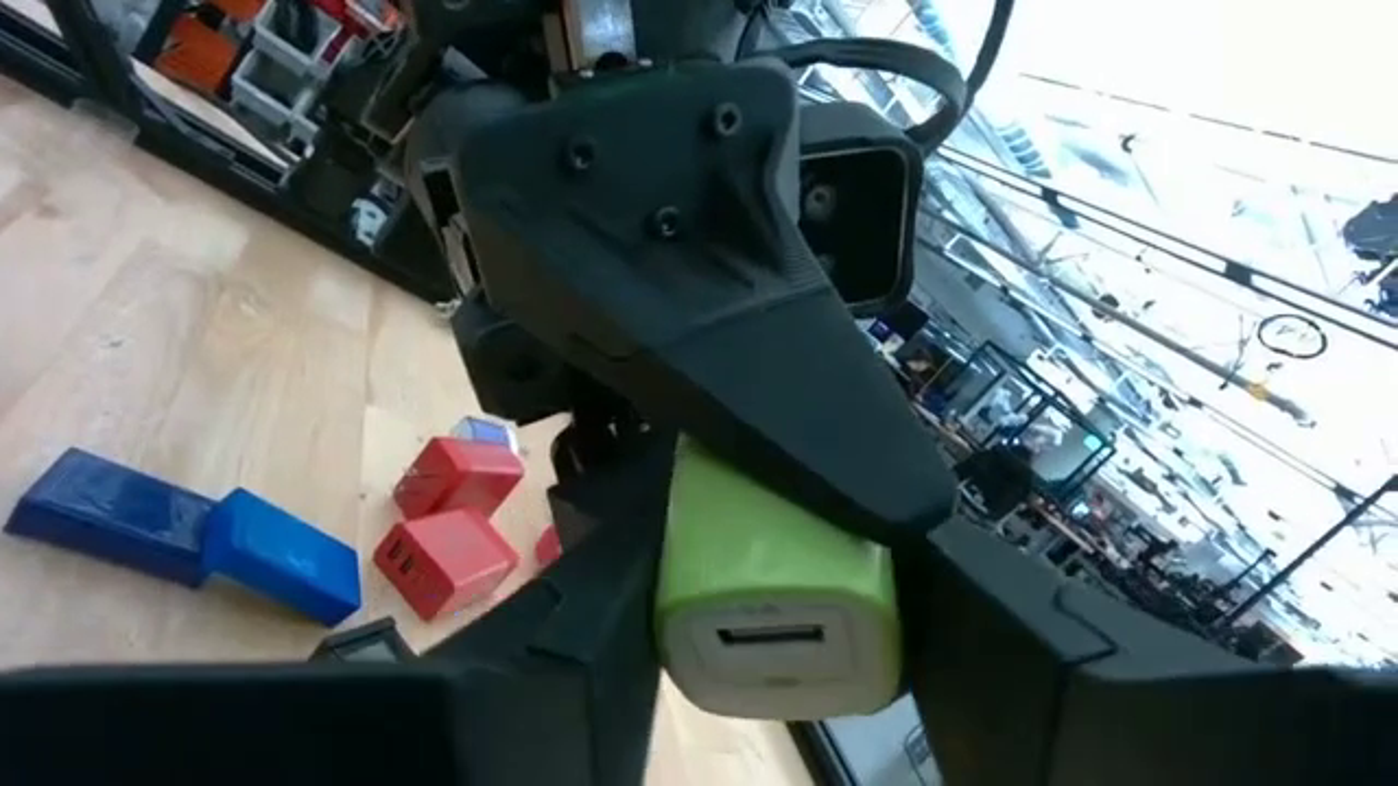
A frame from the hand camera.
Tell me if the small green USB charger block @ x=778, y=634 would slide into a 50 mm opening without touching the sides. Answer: yes
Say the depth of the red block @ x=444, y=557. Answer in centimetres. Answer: 35 cm
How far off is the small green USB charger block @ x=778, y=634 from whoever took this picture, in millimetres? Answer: 81 mm
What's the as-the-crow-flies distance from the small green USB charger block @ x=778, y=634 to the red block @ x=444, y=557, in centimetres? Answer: 30 cm
